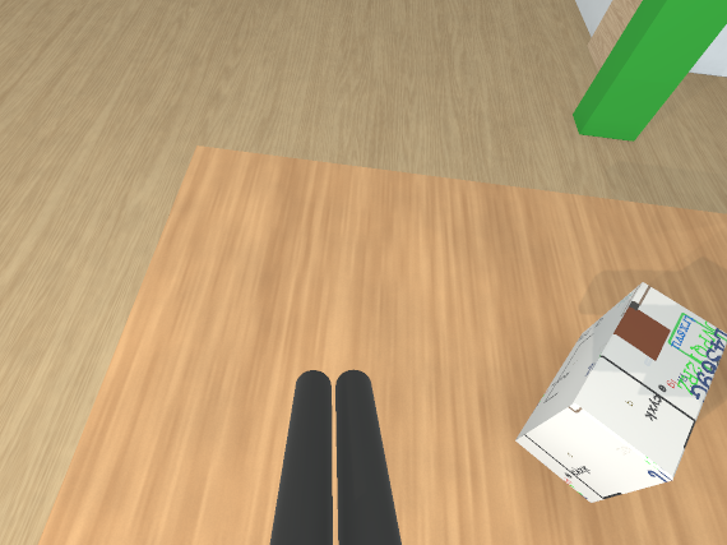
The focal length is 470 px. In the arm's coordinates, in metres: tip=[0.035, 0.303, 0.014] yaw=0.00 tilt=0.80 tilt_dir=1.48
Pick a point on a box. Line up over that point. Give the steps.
Box: at (626, 397)
Spot straight below the gripper: (313, 473)
Offset right in the image ≈ 0.120 m
Offset up in the image ≈ 0.019 m
Image right, in the arm's axes = (cos(yaw), sin(yaw)) = (cos(0.00), sin(0.00)) = (1.000, 0.000)
Image up, in the arm's axes = (-sin(yaw), cos(yaw)) = (0.000, 1.000)
Move = offset right × image right + offset up × image up = 0.120 × (1.000, 0.000) + 0.019 × (0.000, 1.000) = (0.120, 0.019) m
Target = tip + move = (0.035, 0.303) + (0.120, 0.019) = (0.155, 0.322) m
Length of the move = √(0.120² + 0.019²) = 0.121 m
Lined up before moving (within 0.02 m)? 0.121 ≥ 0.02, so no
